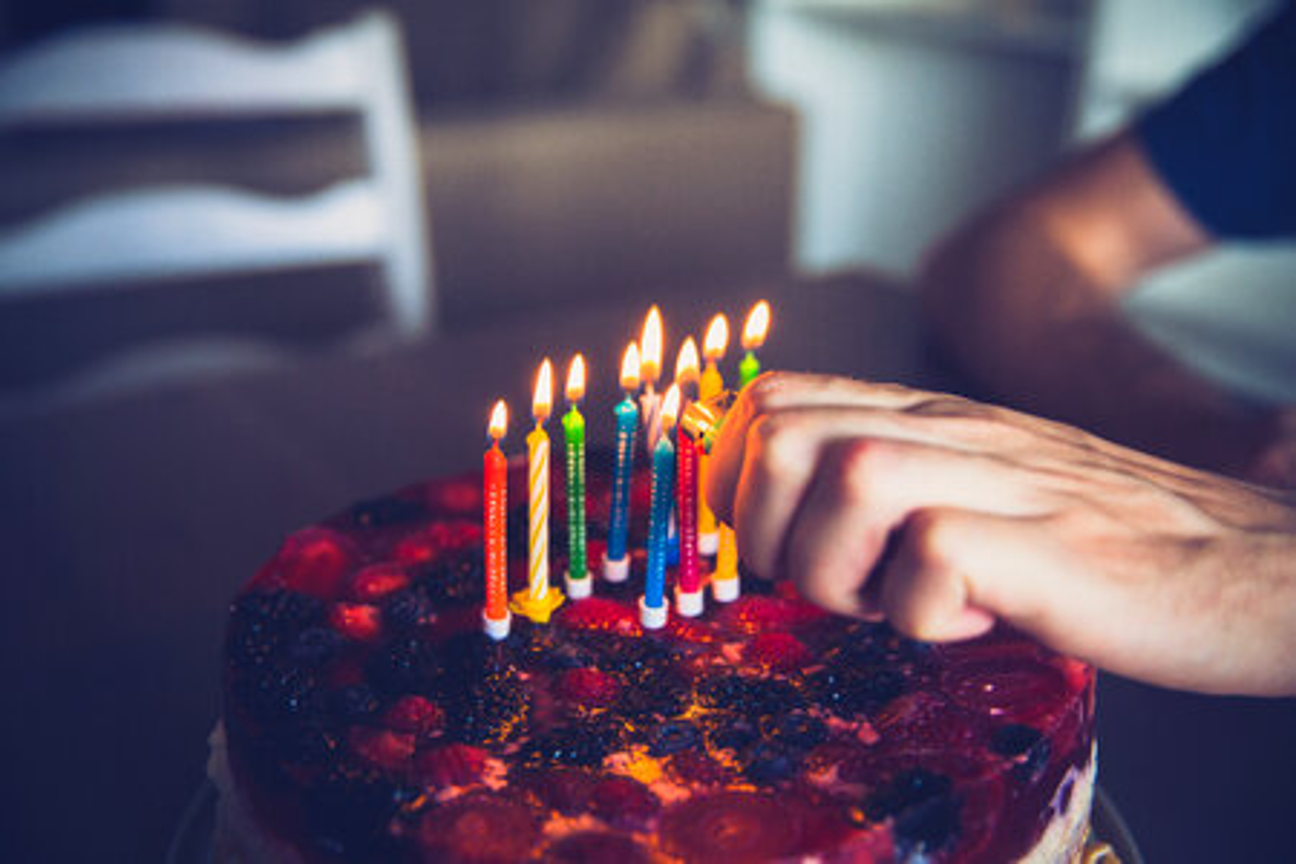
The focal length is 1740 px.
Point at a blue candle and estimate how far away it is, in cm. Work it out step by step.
Pixel: (623, 473)
Opposite edges: (614, 580), (632, 344)
Span in pixels = √((632 - 614)² + (580 - 344)²) = 237 px
Real span ≈ 7.5 cm
Depth = focal length · real span / span in pixels = 1740 · 7.5 / 237 = 55.1 cm
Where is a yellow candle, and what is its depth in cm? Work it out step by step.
Pixel: (540, 508)
Opposite edges: (537, 620), (545, 361)
Span in pixels = √((545 - 537)² + (620 - 361)²) = 259 px
Real span ≈ 8.0 cm
Depth = focal length · real span / span in pixels = 1740 · 8.0 / 259 = 53.7 cm
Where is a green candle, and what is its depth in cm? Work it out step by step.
Pixel: (574, 470)
Opposite edges: (577, 355), (577, 577)
Span in pixels = 577 - 355 = 222 px
Real span ≈ 6.5 cm
Depth = focal length · real span / span in pixels = 1740 · 6.5 / 222 = 50.9 cm
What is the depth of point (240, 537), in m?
0.661
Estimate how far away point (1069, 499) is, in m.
0.473
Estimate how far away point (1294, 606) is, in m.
0.474
